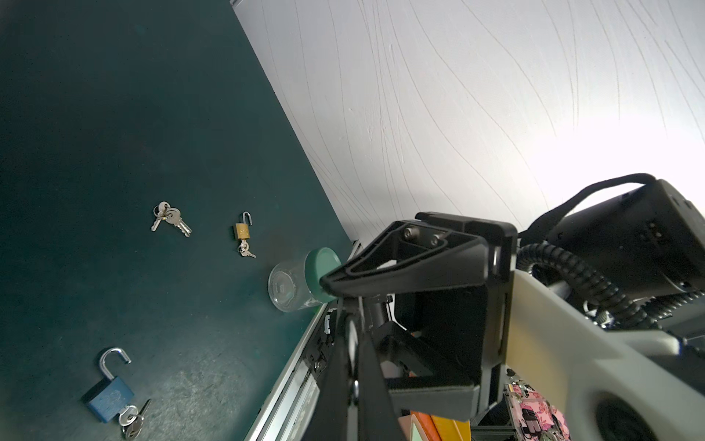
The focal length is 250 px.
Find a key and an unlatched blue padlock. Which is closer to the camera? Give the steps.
Key: pixel (160, 208), depth ≈ 31.8 cm
Unlatched blue padlock: pixel (108, 403), depth ≈ 22.2 cm
Depths: 22.2 < 31.8
Answer: unlatched blue padlock
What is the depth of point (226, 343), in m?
0.337
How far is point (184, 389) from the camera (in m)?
0.281
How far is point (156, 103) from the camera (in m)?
0.364
